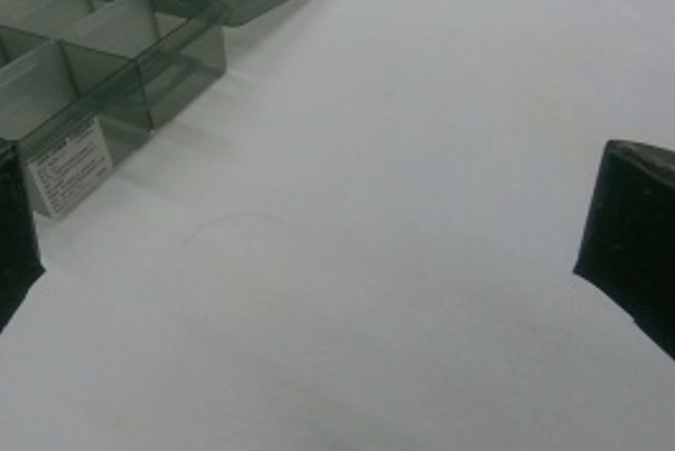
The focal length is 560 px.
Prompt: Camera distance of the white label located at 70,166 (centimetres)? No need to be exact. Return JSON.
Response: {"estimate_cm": 22}

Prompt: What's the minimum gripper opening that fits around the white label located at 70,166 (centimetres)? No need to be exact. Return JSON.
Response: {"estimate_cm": 3}

